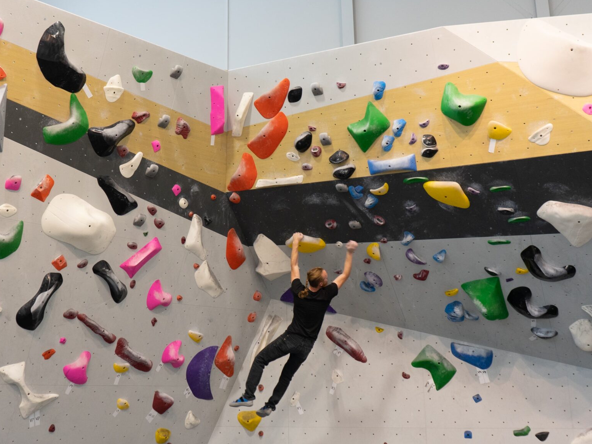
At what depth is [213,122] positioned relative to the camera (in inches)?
184

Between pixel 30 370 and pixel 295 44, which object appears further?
pixel 295 44

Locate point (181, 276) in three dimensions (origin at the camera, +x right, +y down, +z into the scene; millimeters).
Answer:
(-843, 403, 4457)

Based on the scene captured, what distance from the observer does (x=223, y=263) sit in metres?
4.80

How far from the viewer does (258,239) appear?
4941mm

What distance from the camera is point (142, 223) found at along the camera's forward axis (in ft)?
13.6

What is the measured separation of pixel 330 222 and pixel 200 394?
1.68 meters

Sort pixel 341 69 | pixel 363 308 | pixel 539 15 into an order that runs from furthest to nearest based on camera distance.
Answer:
pixel 539 15
pixel 363 308
pixel 341 69

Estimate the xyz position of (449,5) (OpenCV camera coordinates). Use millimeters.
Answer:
(1664, -2359, 6730)

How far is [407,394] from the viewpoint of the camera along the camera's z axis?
4.95 meters

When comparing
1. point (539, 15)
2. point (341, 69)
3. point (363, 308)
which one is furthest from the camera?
point (539, 15)

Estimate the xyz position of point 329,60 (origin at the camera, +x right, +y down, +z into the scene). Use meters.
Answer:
(0.24, -1.15, 4.35)

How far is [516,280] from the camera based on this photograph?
14.5 ft

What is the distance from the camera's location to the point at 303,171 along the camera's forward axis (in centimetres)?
458

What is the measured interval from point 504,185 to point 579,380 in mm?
1750

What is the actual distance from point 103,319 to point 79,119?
1.32 meters

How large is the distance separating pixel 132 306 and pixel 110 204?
72 centimetres

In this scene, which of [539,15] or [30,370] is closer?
[30,370]

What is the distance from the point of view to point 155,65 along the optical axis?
423 cm

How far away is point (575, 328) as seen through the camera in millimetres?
4525

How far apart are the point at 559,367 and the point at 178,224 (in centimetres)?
303

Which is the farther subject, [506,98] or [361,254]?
[361,254]

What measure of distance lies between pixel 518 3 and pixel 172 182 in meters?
4.41
